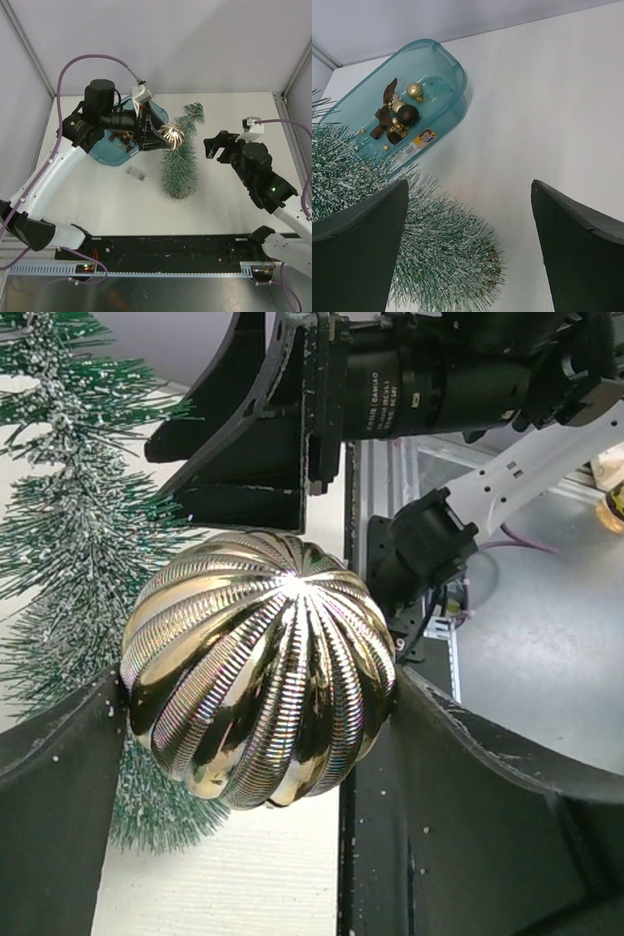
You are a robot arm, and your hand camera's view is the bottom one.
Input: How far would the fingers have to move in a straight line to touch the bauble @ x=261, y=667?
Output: ~2.6 cm
